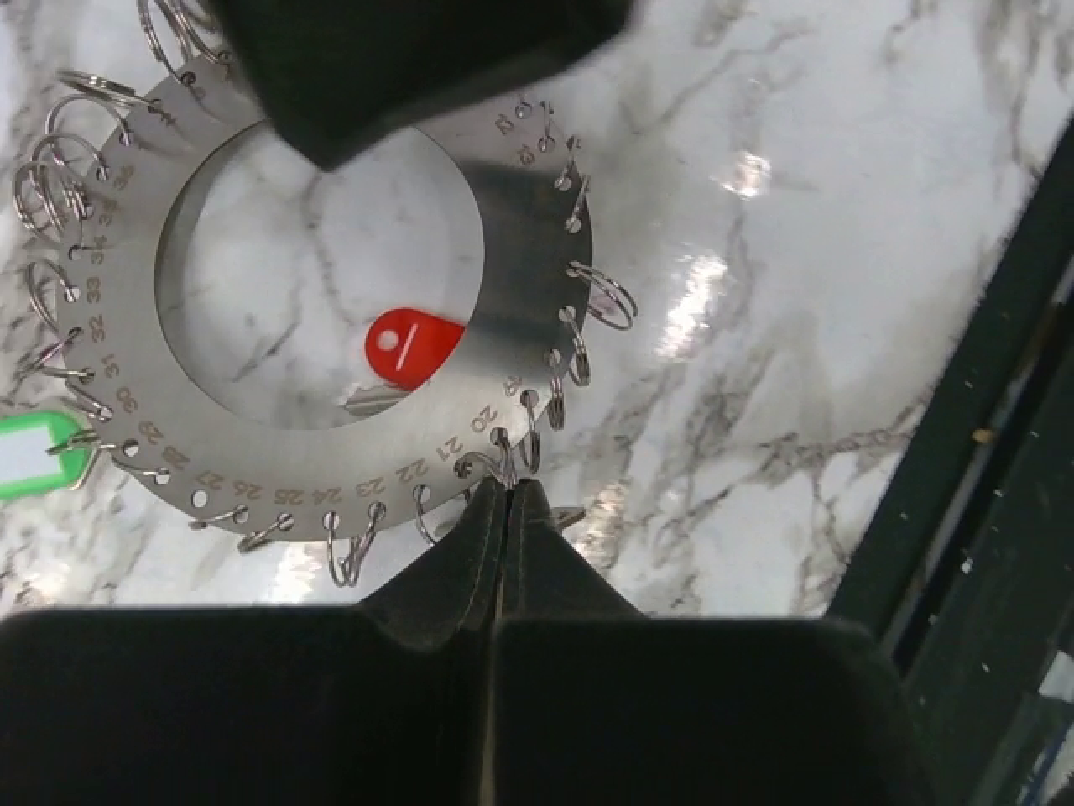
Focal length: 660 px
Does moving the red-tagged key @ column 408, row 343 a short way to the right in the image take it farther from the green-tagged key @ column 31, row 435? yes
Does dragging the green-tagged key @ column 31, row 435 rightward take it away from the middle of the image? no
